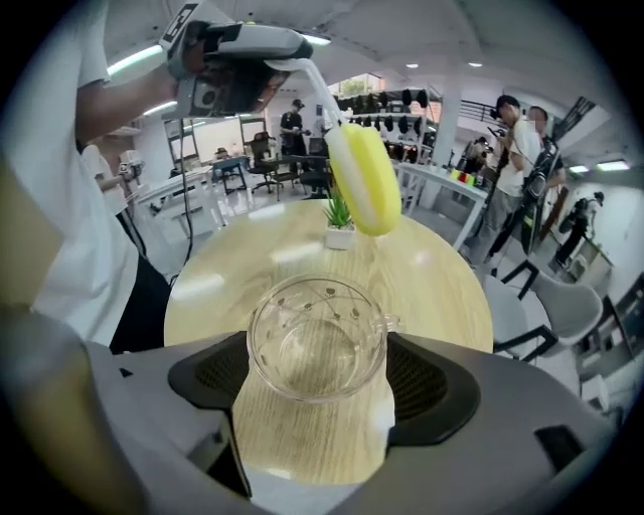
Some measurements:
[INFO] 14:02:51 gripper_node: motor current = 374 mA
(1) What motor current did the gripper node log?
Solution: The gripper node logged a motor current of 374 mA.
(2) Which is nearer to the camera, would you say: pixel 288,161 or pixel 262,170?
Solution: pixel 288,161
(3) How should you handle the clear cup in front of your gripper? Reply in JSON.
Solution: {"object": "clear cup", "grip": "gentle but secure", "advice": "Close slowly around the body, avoid squeezing hard, keep it upright and set it down softly."}
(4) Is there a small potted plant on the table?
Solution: Yes, there is.
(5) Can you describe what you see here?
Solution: A clear cup sits between my gripper's jaws over a round wooden table, while another device holds a yellow and white sponge brush above it in a busy workspace with several people.
(6) For this image, determine the depth of the brush at 367,181.
Solution: 0.091 m
